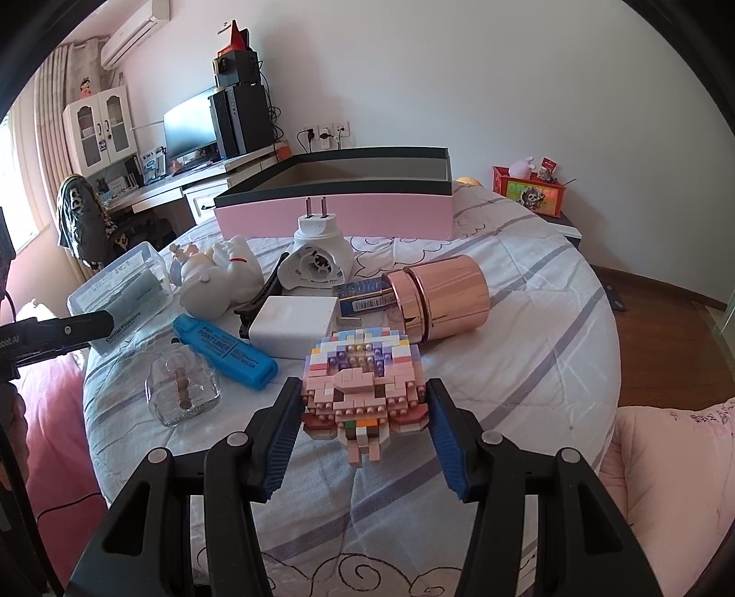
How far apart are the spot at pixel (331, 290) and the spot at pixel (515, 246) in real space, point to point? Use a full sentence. The direct distance between the spot at pixel (331, 290) and the spot at pixel (515, 246) works out to 17.9 cm.
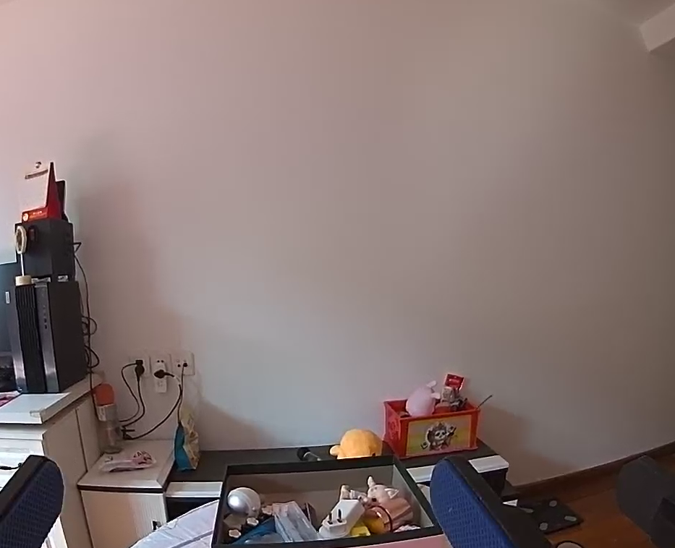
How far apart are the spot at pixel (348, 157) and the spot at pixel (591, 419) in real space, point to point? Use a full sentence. The direct distance between the spot at pixel (348, 157) and the spot at pixel (591, 419) works out to 171.2 cm.
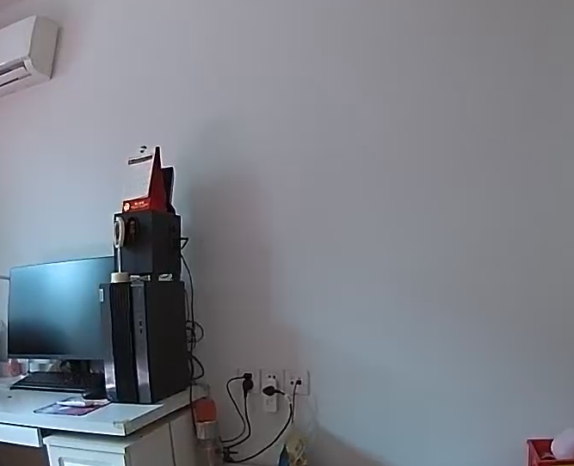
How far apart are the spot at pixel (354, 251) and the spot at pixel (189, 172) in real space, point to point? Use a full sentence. The direct distance between the spot at pixel (354, 251) and the spot at pixel (189, 172) works out to 68.2 cm.
